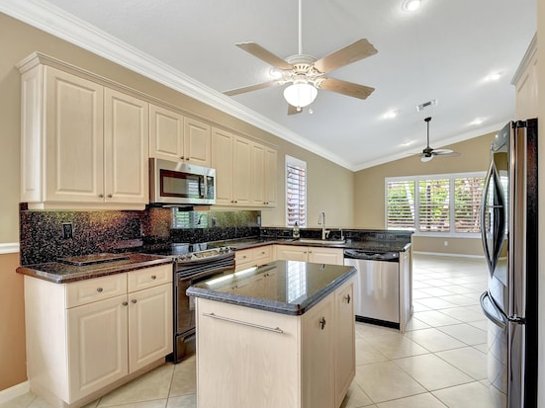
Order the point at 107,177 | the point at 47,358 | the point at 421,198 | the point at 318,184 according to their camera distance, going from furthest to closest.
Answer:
the point at 421,198 > the point at 318,184 > the point at 107,177 > the point at 47,358

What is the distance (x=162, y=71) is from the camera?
305cm

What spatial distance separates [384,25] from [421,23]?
0.40m

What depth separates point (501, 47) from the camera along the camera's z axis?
346 centimetres

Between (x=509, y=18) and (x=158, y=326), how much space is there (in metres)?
4.54

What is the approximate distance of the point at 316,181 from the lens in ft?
21.9

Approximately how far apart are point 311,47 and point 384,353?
120 inches

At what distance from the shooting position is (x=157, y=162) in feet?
8.70

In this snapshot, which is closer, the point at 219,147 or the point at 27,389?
the point at 27,389

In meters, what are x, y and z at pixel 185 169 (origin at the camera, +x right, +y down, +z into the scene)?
(-0.86, -0.35, 2.90)

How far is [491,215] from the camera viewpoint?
1.85 meters

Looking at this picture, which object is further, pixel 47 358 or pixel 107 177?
pixel 107 177

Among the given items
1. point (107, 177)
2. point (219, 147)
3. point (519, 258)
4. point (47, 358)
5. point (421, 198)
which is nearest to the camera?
point (519, 258)

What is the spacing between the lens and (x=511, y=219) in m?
1.47

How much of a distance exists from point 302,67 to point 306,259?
2.34m

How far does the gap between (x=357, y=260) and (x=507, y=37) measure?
3.15 m

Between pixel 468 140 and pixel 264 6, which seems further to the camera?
pixel 468 140

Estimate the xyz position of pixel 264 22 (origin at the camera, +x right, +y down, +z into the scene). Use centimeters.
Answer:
(-6, -157, 248)

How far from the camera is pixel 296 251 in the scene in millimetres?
3664

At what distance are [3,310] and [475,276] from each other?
22.5 feet

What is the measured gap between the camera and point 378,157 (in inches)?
346

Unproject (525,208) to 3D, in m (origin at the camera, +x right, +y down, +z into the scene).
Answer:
(1.32, 0.03, 1.42)

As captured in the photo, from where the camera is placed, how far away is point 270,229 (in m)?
4.46
